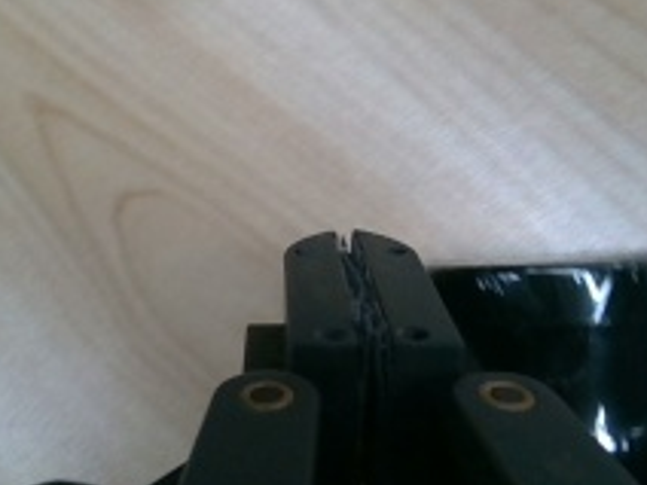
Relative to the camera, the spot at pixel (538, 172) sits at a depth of 12.9 centimetres.
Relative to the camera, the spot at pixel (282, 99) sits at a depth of 13.6 centimetres.
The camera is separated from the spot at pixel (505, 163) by 13.0 centimetres.
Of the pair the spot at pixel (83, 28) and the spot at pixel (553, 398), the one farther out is the spot at pixel (83, 28).
